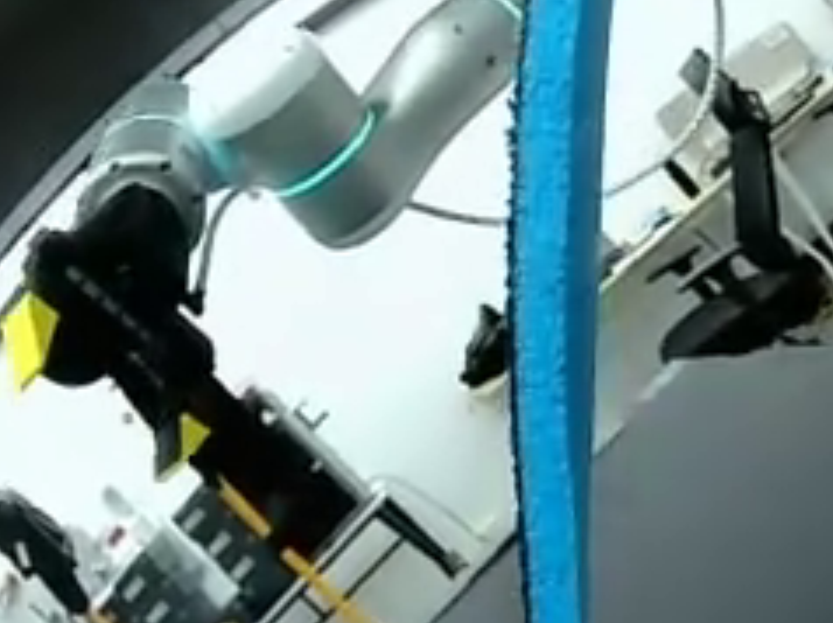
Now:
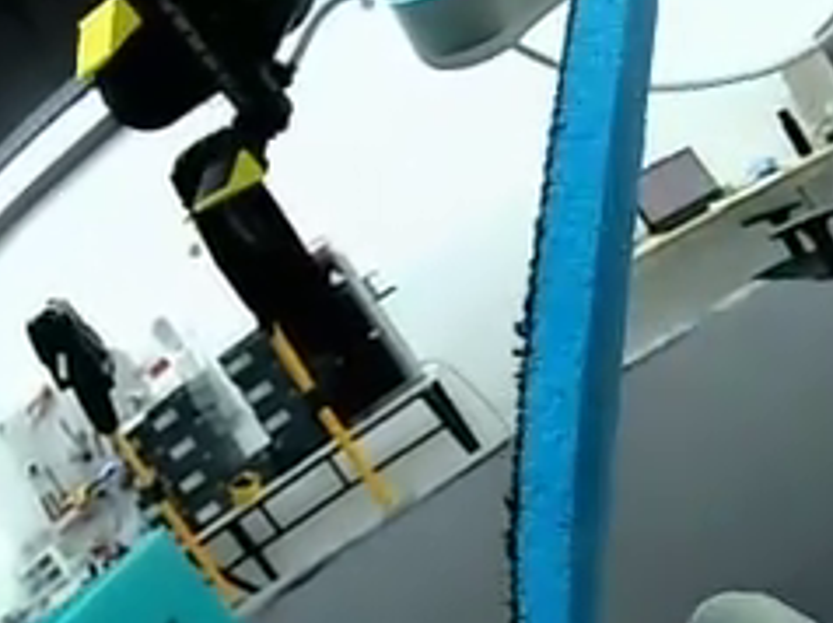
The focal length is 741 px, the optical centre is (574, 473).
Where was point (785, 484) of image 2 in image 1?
[751, 596]
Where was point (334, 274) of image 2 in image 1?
[265, 414]
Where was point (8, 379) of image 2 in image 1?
out of view
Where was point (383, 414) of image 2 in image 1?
[343, 542]
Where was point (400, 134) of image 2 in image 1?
[301, 261]
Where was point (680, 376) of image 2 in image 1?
[631, 480]
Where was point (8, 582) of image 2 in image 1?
out of view
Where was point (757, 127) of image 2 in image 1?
[643, 179]
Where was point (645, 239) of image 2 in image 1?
hidden
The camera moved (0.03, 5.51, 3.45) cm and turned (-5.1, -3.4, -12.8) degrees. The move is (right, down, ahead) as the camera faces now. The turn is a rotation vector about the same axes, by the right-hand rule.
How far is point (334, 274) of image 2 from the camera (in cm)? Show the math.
Match in image 1: (265, 414)
Lens distortion: too large to triangulate
Depth ≈ 253.1 cm
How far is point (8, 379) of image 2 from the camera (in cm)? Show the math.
Match in image 1: out of view, so can't triangulate
Depth ≈ 275.8 cm
